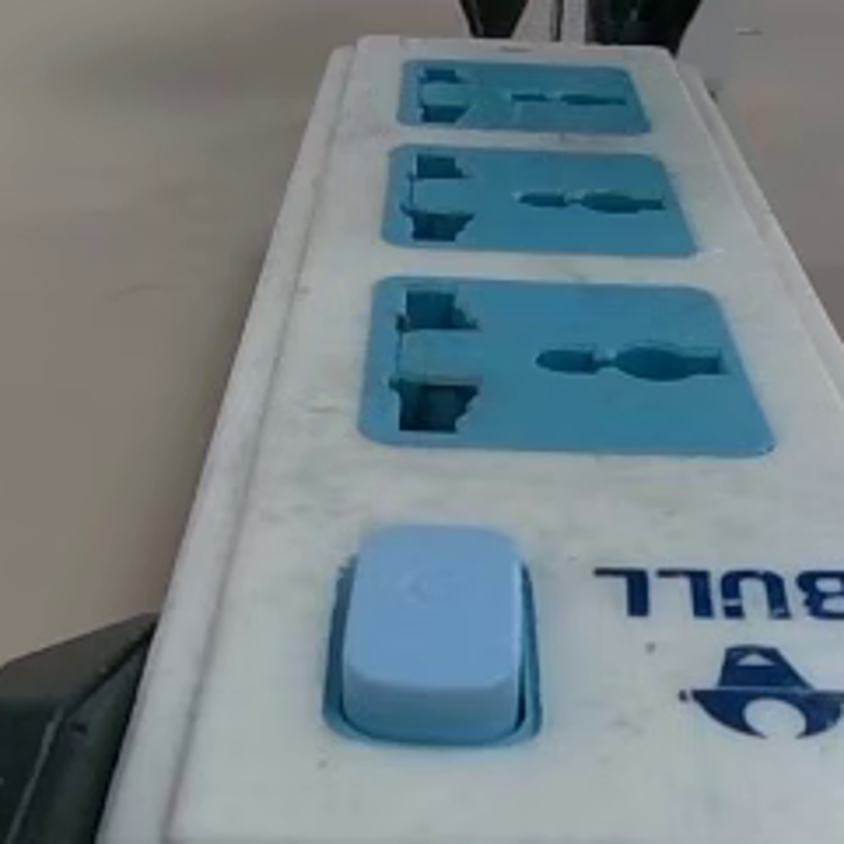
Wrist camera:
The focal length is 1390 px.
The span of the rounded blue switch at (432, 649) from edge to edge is 1.1 cm.
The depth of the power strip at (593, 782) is 7.9 cm.
